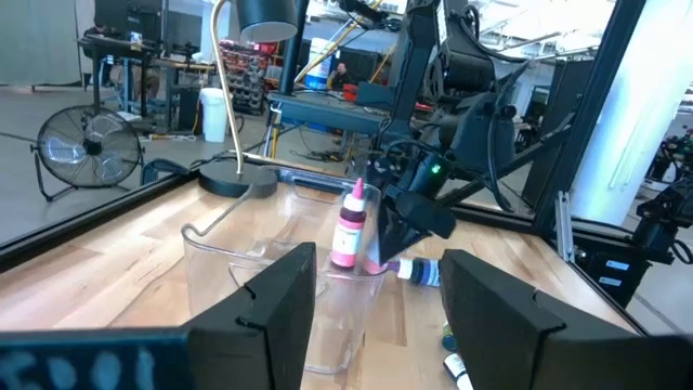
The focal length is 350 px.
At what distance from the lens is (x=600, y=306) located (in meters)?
0.52

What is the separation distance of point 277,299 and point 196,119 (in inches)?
157.09

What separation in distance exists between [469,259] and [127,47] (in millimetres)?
3747

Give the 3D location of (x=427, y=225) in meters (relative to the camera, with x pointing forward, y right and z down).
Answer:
(0.361, 0.080, 0.027)

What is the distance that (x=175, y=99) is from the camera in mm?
3532

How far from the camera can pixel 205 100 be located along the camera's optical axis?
11.460ft

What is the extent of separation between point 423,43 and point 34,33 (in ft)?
15.48

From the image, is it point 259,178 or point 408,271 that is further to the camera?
point 259,178

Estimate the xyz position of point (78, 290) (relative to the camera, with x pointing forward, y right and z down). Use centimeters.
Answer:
(32.5, -25.4, 8.6)

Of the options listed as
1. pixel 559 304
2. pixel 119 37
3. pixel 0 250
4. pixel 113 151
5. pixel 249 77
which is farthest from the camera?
pixel 249 77

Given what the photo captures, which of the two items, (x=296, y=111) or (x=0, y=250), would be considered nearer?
(x=0, y=250)

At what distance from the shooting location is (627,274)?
0.86 meters

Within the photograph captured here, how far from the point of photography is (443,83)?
373 millimetres

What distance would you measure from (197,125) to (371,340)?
3.81 m

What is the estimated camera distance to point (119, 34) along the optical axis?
2987mm

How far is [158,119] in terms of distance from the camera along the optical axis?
11.645ft

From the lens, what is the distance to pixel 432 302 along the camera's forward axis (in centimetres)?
42.9
